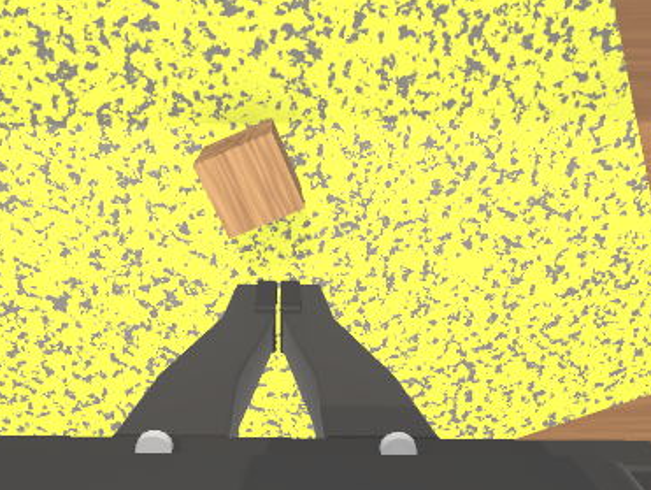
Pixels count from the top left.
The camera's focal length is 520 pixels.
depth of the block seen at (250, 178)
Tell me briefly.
8.8 inches.
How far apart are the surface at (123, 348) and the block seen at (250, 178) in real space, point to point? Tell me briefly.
5.4 inches or so.
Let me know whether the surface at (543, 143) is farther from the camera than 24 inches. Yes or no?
no
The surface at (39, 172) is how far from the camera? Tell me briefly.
Depth: 9.8 inches.
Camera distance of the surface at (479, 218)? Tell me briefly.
About 11.1 inches from the camera.
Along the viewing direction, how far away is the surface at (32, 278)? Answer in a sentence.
It's 10.7 inches away.
